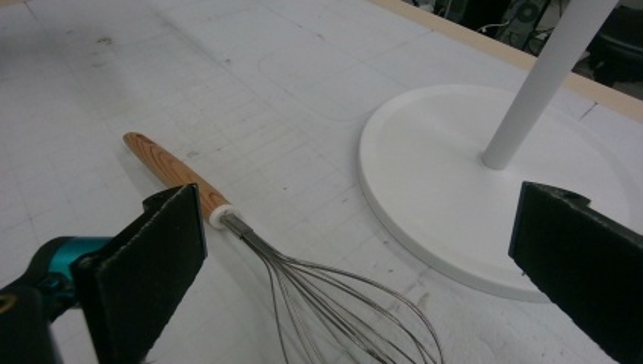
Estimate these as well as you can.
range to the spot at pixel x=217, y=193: 21.3 centimeters.
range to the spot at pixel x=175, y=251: 7.6 centimeters.
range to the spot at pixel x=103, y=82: 32.8 centimeters.
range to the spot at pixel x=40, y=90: 31.7 centimeters.
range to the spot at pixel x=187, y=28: 40.9 centimeters.
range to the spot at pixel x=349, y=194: 23.9 centimeters.
